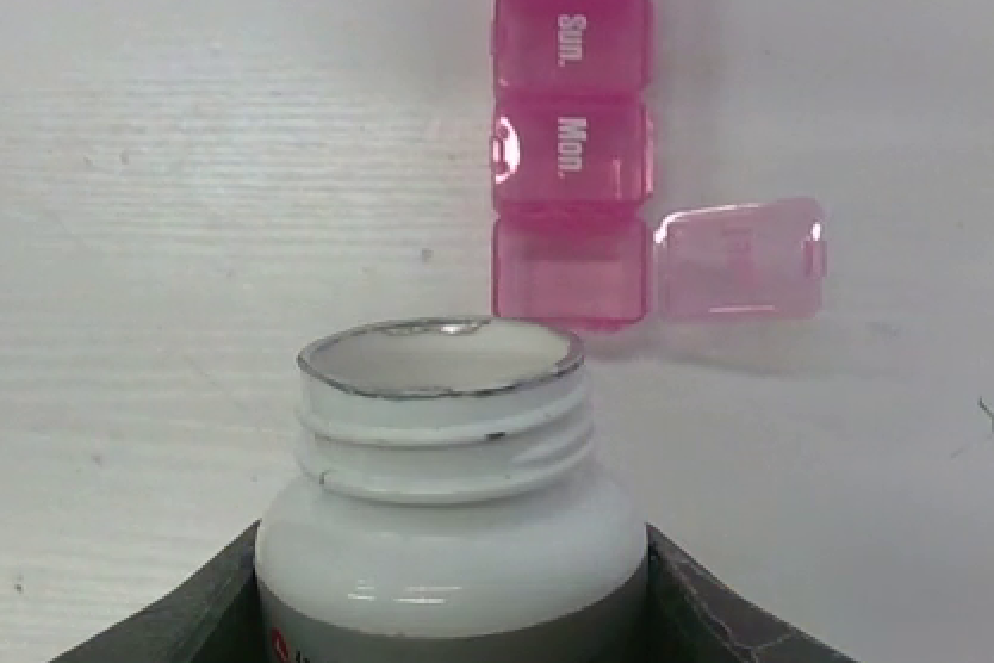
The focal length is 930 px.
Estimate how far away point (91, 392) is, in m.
0.246
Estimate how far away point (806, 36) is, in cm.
24.9
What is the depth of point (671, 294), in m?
0.225
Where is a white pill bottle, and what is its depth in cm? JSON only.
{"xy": [454, 556], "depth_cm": 10.0}
